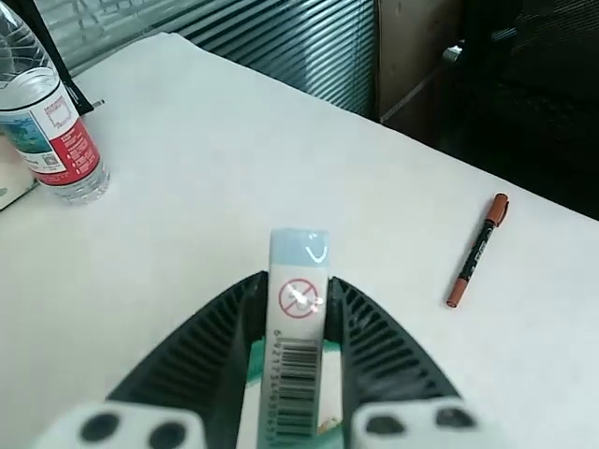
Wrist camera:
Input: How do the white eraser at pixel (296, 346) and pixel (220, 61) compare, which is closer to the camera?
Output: white eraser at pixel (296, 346)
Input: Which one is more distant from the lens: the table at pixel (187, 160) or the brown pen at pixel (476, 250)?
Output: table
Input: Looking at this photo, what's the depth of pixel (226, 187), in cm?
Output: 40.9
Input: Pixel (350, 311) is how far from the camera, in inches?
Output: 4.5
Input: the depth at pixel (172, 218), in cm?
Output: 38.8
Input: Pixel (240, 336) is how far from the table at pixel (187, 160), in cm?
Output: 35.3
